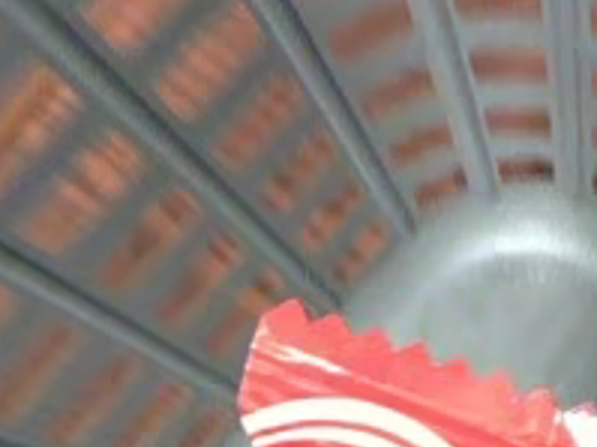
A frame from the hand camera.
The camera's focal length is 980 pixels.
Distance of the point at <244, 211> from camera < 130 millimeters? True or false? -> False.
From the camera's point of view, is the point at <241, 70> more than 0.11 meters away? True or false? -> True.
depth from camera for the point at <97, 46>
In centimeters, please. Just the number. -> 18.1
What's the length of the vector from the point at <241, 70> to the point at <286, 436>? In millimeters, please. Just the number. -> 127
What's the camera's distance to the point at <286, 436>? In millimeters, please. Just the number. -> 87
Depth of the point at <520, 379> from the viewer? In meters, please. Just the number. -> 0.273
